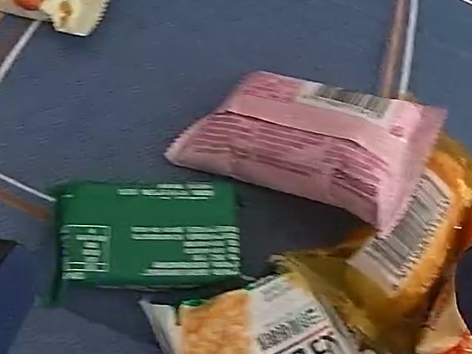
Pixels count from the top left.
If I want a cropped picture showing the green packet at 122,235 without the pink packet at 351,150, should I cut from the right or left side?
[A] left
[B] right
[B]
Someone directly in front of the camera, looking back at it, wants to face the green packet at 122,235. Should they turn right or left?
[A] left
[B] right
[B]
